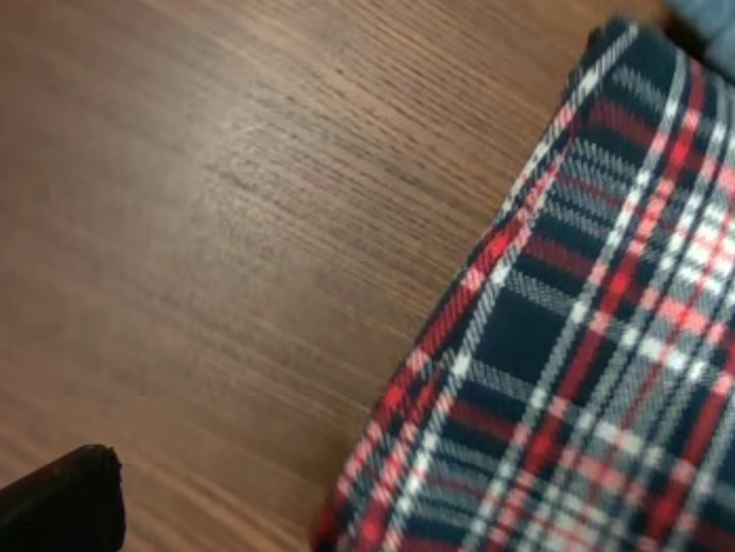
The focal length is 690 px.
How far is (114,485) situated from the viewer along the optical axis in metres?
0.101

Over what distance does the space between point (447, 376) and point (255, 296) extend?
2.88 inches

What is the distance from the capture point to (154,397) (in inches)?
8.99

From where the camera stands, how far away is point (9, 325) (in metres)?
0.230

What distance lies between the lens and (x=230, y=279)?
227mm

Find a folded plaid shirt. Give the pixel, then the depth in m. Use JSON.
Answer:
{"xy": [708, 384], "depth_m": 0.177}

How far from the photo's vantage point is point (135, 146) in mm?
229

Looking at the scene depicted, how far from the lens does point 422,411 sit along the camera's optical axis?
187 millimetres

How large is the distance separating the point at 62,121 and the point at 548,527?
0.194 metres

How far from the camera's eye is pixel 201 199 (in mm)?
228

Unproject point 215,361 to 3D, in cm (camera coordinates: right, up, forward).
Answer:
(-4.7, -2.7, 22.7)

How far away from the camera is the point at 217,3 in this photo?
0.747 ft

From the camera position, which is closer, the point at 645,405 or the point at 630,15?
the point at 645,405

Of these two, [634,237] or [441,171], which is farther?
[441,171]

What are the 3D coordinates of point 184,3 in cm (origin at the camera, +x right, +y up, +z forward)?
(-5.9, 9.0, 22.8)

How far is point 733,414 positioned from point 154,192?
187 mm

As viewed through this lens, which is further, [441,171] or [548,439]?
[441,171]

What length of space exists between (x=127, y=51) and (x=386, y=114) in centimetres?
8.6
